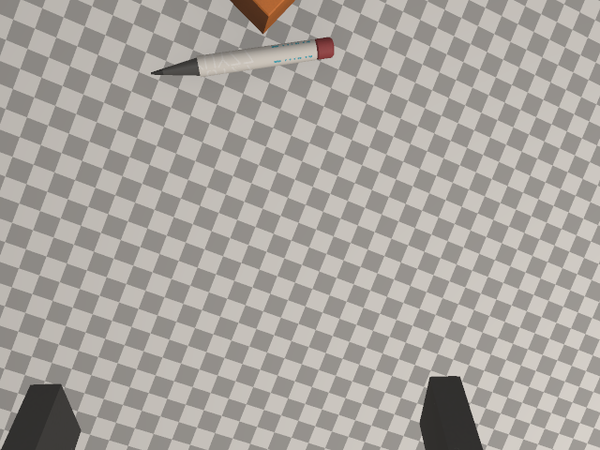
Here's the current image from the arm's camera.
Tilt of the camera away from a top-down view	10 deg
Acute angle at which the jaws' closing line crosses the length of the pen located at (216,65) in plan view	9 deg
